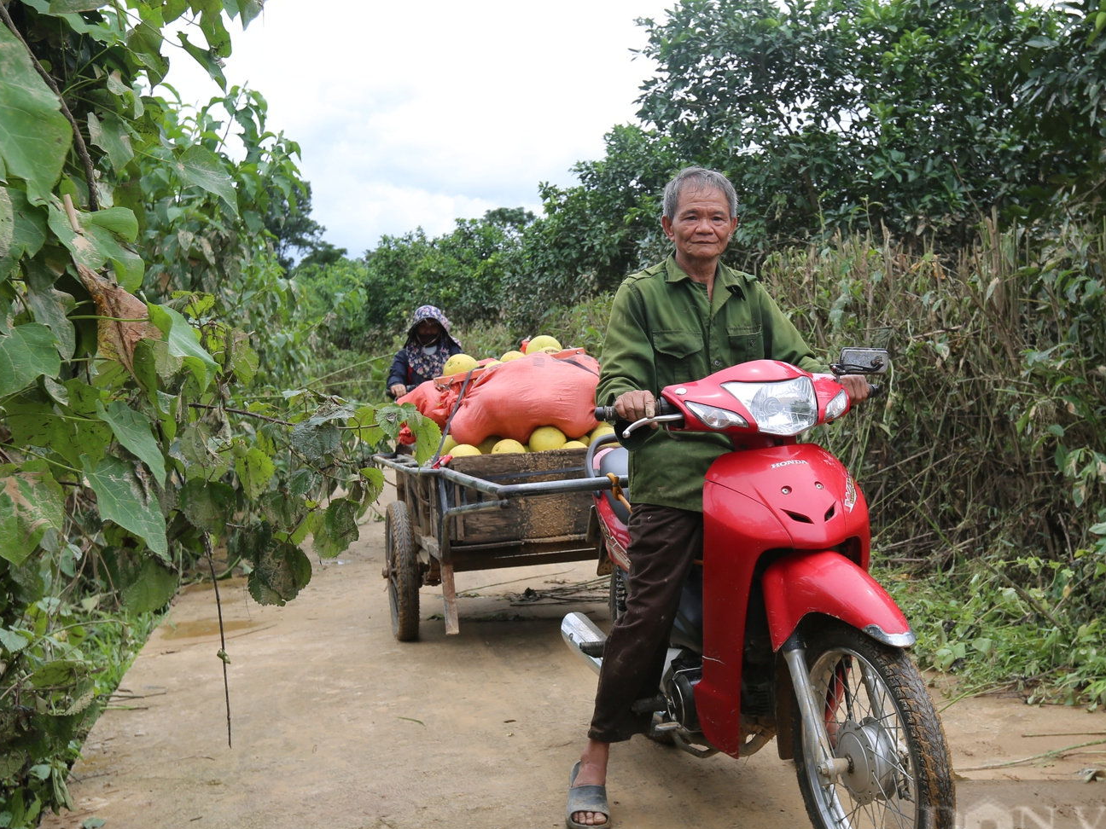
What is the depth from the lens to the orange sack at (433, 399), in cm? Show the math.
Opposite edges: (395, 400), (444, 425)
Actual size across the view ≈ 32.4 cm
Size in the image = √((444 - 395)² + (425 - 400)²) = 55 px
Focal length ≈ 1160 px
Distance from the camera = focal length · actual size / size in the image = 1160 · 32.4 / 55 = 683.3 cm
